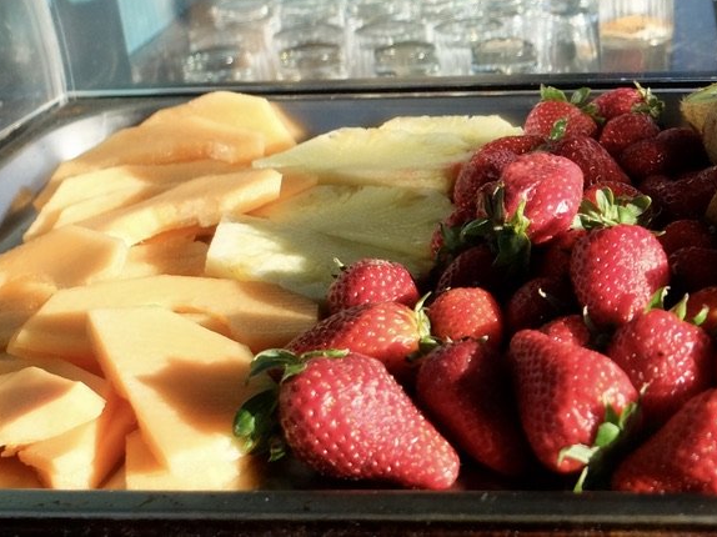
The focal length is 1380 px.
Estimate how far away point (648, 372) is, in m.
0.305
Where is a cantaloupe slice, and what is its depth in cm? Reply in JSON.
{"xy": [173, 294], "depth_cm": 39.1}
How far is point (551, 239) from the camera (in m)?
0.363
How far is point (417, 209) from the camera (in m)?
0.451
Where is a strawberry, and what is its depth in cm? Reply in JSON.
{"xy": [346, 420], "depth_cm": 29.8}
